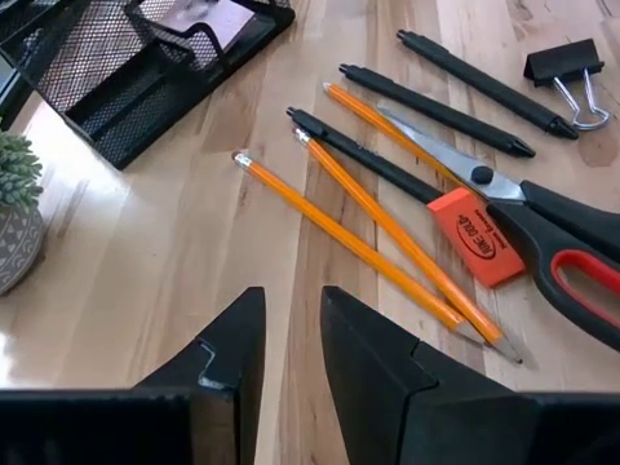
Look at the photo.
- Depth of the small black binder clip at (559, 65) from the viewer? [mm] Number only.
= 239
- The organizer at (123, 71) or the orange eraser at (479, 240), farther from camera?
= organizer
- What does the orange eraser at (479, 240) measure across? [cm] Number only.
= 2.1
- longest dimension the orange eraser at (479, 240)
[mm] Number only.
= 49
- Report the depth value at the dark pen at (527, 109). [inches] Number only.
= 9.2
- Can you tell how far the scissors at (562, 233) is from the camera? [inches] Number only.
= 7.1
